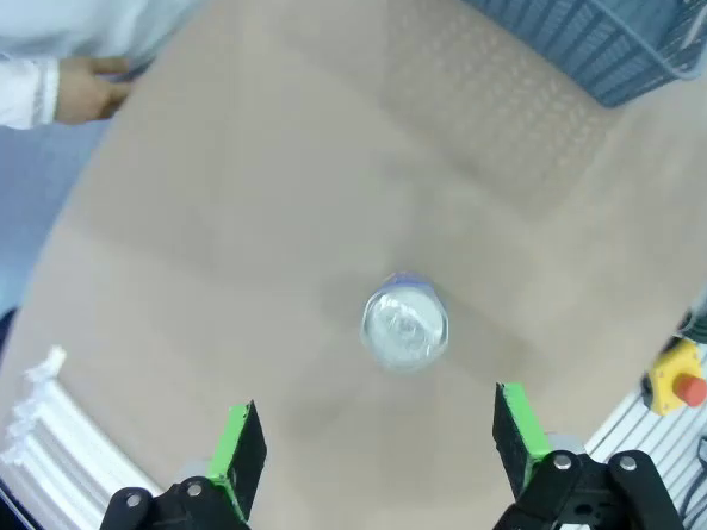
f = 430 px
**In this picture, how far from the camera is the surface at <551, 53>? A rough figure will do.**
0.32 metres

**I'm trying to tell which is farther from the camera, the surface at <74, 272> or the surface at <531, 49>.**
the surface at <74, 272>

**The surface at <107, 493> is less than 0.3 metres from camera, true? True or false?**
false

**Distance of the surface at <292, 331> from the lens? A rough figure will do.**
0.38 metres

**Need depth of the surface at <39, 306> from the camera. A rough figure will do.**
0.42 metres

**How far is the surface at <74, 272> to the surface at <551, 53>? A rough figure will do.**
0.53 metres

